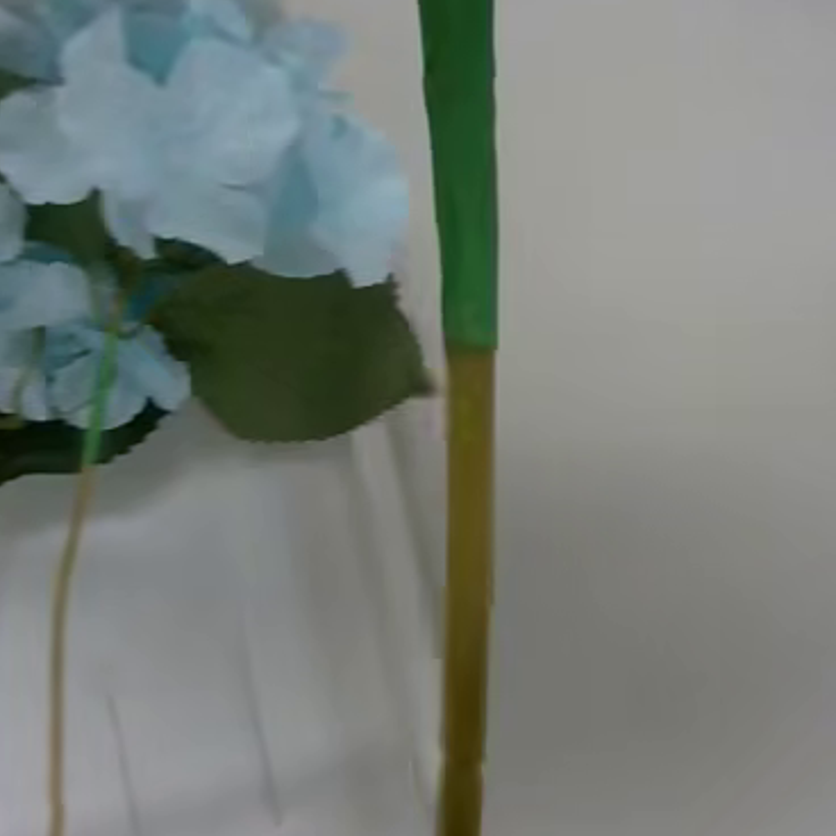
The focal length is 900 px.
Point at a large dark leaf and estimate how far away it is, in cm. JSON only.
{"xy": [257, 357], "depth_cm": 34.9}
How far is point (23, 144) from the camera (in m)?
0.242
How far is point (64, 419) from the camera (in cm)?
30.7
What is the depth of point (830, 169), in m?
0.461
